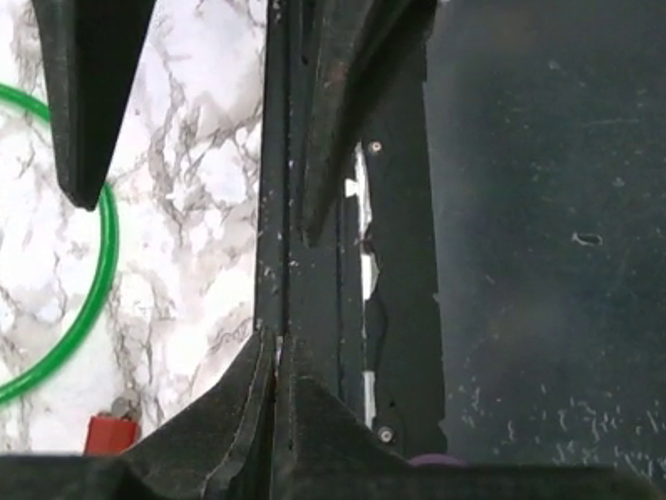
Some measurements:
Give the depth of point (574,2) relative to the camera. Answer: 65.1 cm.
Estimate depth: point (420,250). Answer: Maybe 55.0 cm.
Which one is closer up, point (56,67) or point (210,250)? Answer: It's point (56,67).
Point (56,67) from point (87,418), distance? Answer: Just about 38.8 cm.
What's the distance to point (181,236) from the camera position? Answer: The camera is 52.9 cm from point (181,236).
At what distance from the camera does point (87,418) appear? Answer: It's roughly 47.6 cm from the lens.
